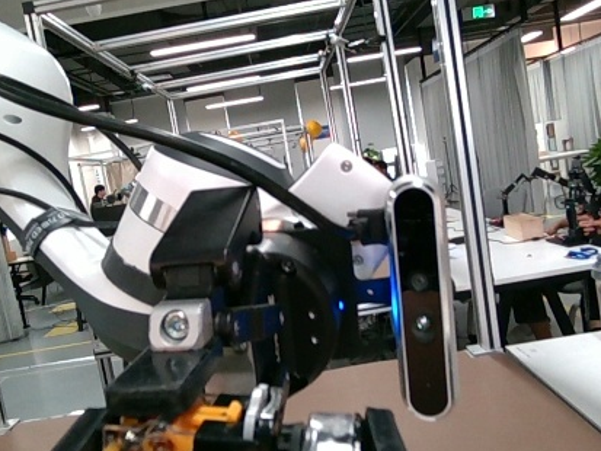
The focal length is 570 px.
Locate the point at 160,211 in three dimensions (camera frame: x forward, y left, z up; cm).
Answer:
(31.4, 7.8, 0.8)

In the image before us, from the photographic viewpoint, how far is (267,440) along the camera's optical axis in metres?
0.130

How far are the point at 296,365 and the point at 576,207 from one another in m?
2.335

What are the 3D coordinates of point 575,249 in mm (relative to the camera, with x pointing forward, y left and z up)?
(2084, -1002, -88)

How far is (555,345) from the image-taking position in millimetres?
1228

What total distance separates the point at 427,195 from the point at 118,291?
206 millimetres

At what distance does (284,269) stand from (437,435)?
770 millimetres

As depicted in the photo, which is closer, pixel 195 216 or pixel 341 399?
pixel 195 216

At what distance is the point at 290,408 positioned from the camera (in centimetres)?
115.0

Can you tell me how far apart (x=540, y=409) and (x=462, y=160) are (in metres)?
0.522

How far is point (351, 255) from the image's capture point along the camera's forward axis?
30.1cm

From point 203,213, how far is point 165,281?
4.0cm

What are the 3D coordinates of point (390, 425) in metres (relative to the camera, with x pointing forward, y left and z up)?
(0.143, -0.023, -0.051)

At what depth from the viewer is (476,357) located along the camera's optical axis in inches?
49.06

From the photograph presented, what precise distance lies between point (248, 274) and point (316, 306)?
0.213 feet

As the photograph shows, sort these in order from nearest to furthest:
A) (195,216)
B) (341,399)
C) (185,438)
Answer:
(185,438) → (195,216) → (341,399)

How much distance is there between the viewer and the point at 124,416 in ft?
0.445

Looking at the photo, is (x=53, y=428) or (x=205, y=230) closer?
(x=205, y=230)

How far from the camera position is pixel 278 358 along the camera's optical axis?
0.929ft

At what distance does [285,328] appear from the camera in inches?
11.51

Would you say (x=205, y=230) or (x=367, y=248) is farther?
(x=367, y=248)

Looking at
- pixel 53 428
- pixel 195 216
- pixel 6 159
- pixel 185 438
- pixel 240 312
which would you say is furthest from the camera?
pixel 53 428

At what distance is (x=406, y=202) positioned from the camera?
0.885ft
